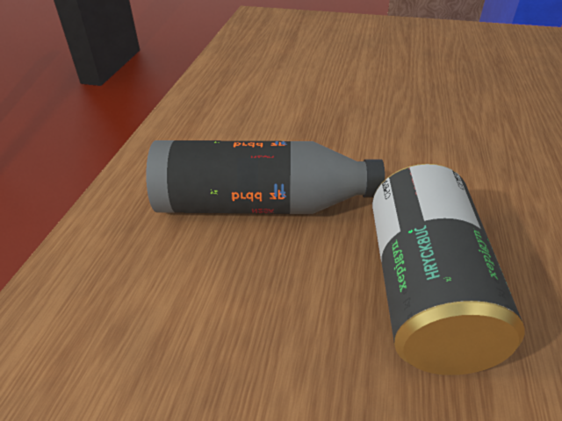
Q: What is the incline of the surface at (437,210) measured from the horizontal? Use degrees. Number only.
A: 7
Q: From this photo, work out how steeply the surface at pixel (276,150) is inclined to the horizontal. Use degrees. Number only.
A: 6
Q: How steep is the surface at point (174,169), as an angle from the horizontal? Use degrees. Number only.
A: 42
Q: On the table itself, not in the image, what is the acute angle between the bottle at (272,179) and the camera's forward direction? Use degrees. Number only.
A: 89
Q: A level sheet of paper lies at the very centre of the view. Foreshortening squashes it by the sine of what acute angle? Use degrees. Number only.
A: 42
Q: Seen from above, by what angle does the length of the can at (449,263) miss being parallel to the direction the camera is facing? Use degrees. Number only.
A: 3
